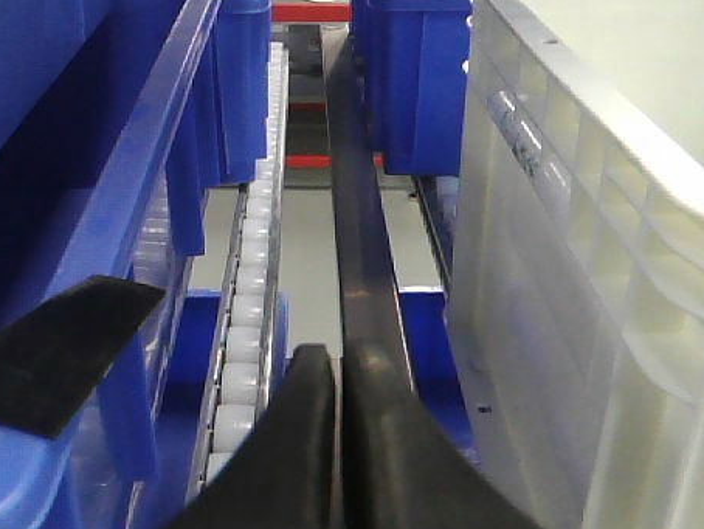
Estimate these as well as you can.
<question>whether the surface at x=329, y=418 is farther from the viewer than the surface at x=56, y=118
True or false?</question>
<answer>false</answer>
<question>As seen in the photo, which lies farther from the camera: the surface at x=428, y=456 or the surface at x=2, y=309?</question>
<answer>the surface at x=2, y=309</answer>
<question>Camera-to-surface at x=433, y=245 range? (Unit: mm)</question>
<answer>638 mm</answer>
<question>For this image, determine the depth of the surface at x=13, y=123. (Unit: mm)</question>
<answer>356 mm</answer>
